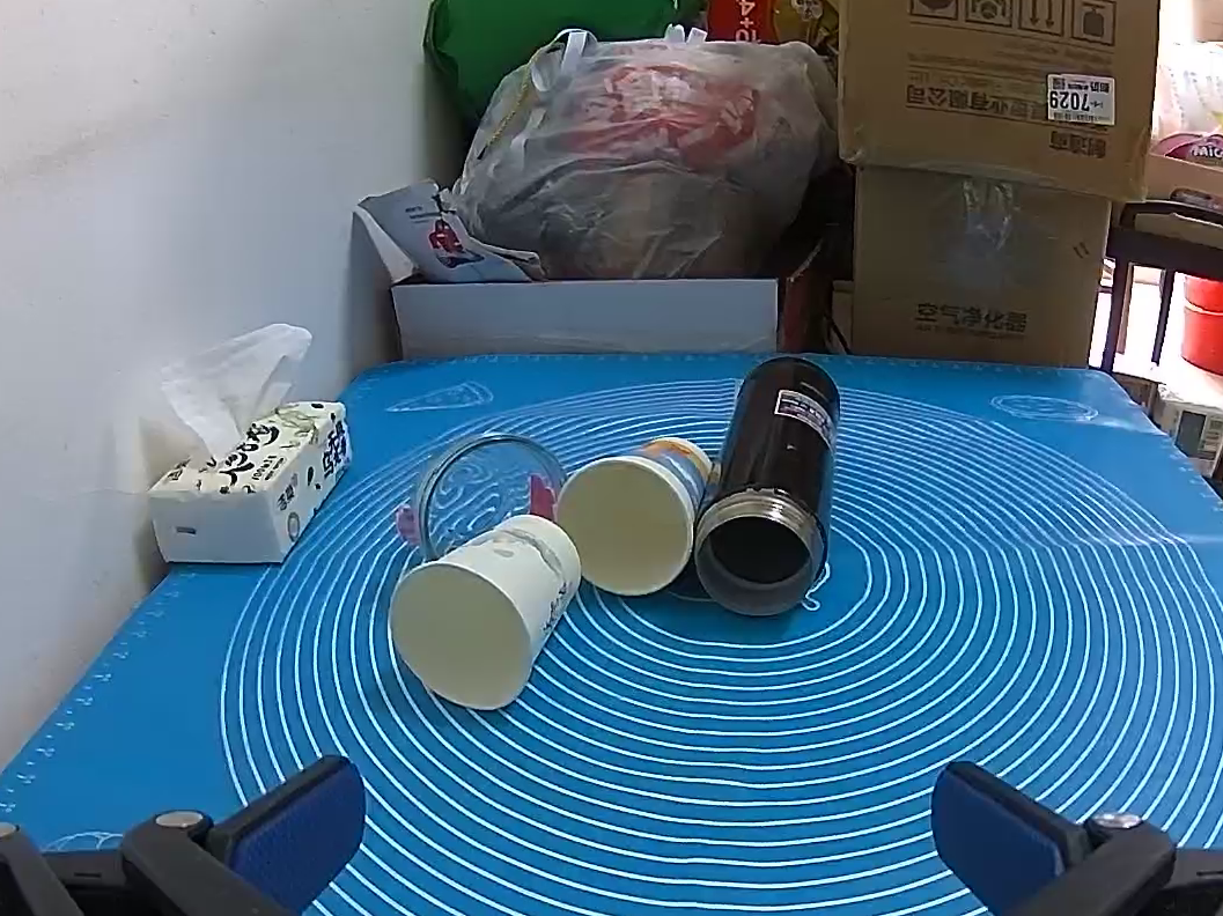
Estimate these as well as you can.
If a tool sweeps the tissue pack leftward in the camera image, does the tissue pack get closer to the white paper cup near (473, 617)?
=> no
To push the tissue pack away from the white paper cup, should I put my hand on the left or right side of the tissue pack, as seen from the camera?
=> right
